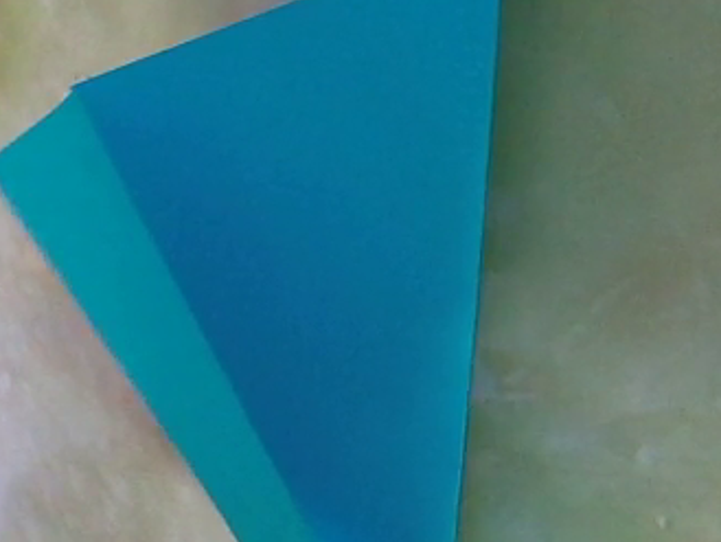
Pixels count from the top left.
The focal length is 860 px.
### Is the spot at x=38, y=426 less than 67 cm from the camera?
Yes

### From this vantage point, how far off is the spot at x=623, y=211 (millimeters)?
114

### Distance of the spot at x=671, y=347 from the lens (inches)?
4.6

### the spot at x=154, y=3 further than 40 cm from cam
No

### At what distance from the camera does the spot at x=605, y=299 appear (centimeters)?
12.1

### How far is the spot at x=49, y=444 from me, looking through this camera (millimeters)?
350

